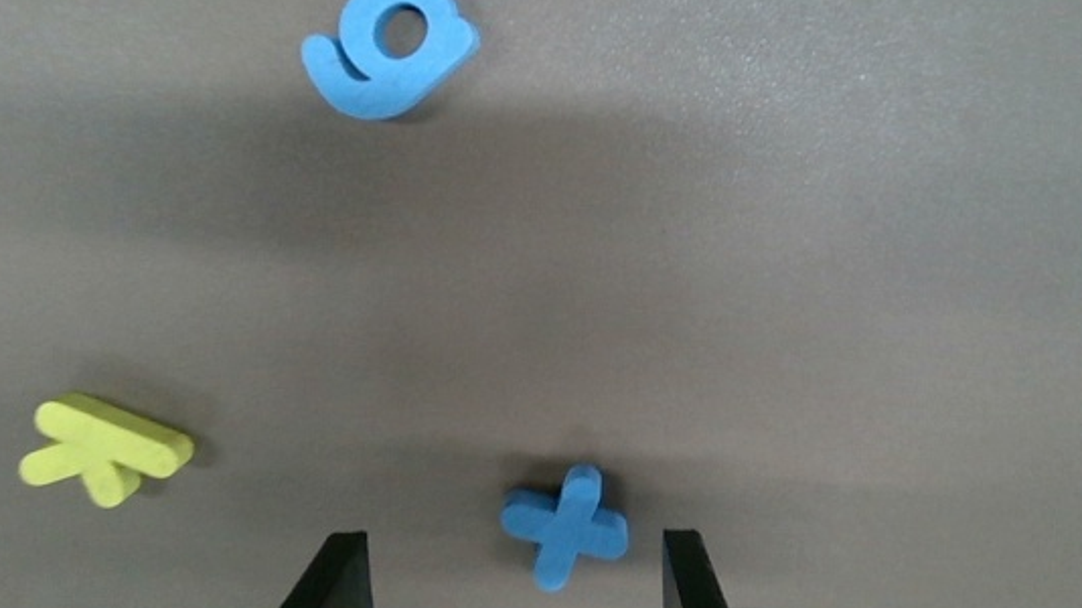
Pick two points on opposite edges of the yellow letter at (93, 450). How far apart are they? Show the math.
Physical span ≈ 3.1 cm
Edges: (40, 434), (170, 474)
Span in pixels = √((170 - 40)² + (474 - 434)²) = 136 px
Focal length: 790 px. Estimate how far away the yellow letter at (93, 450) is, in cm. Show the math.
Depth = focal length × physical span / span in pixels = 790 × 3.1 / 136 = 18.0 cm
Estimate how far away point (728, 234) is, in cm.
17.2
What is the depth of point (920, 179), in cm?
16.8
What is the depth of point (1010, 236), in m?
0.171
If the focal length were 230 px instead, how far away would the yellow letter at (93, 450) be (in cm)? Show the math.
Depth = focal length × physical span / span in pixels = 230 × 3.1 / 136 = 5.2 cm
